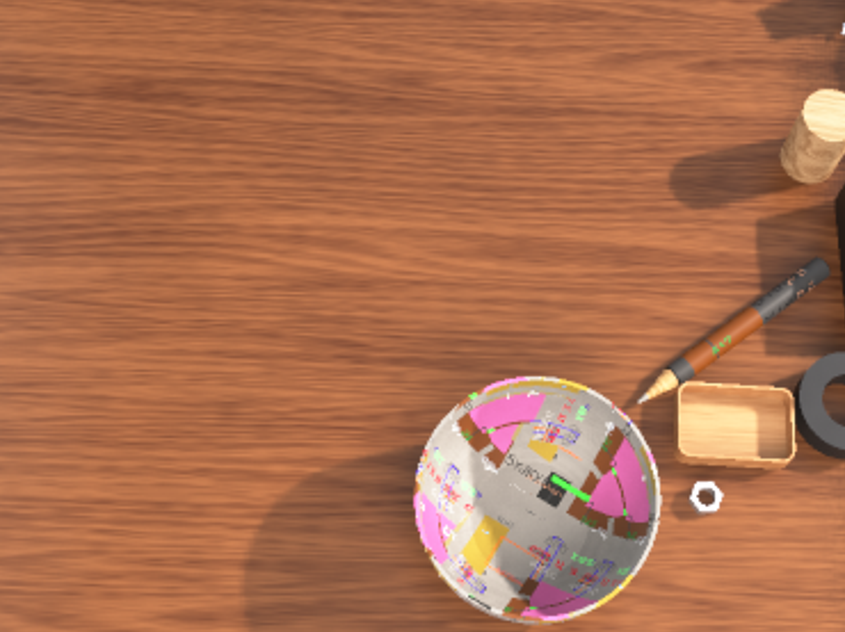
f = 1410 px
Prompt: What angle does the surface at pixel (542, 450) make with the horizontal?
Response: 41°.

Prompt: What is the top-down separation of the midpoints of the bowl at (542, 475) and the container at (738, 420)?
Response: 129 millimeters.

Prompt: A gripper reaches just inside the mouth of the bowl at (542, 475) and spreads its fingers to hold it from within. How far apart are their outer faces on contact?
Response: 123 millimeters.

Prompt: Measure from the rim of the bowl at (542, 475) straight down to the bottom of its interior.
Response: 59 millimeters.

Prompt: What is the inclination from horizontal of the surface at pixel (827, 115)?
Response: 0°.

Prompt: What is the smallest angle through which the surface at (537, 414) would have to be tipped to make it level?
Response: 61°.

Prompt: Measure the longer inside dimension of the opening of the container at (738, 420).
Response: 64 millimeters.

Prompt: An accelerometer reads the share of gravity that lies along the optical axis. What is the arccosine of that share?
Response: 20°.

